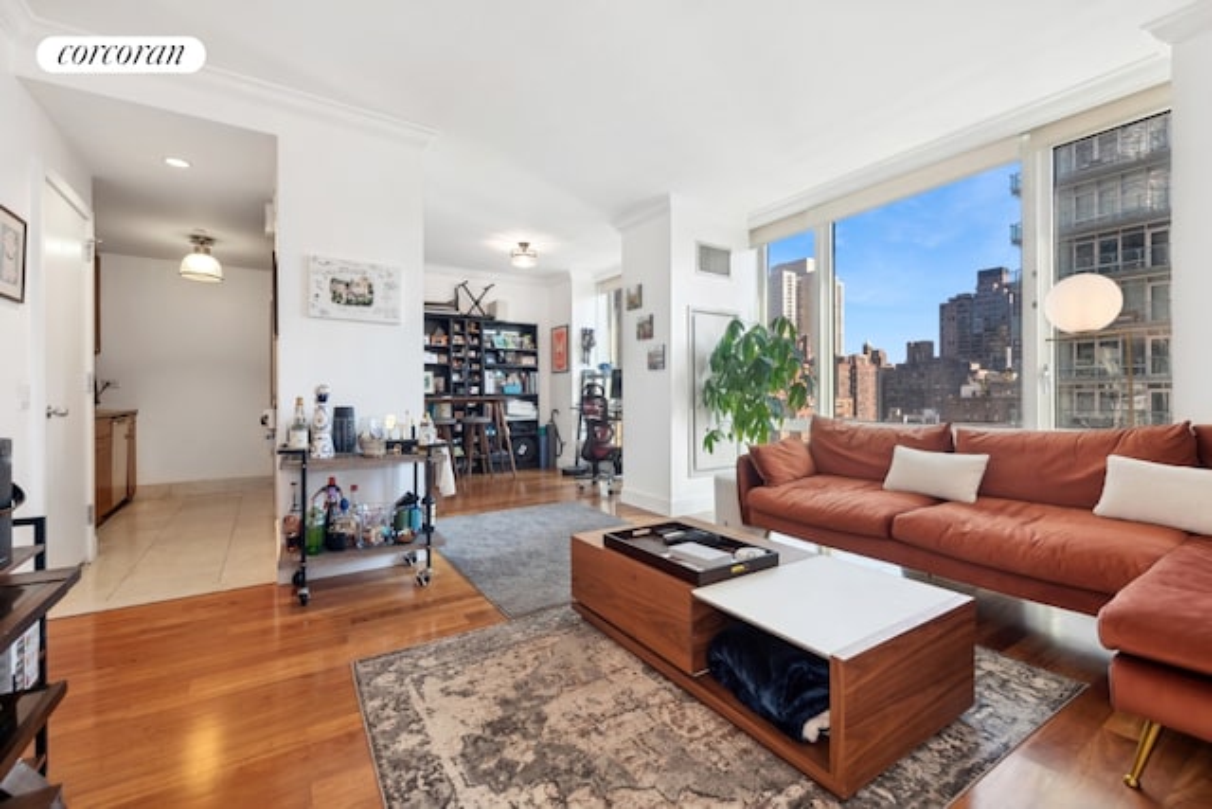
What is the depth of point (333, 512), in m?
2.799
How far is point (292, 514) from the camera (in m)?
2.742
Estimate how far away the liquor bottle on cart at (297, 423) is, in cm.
272.8
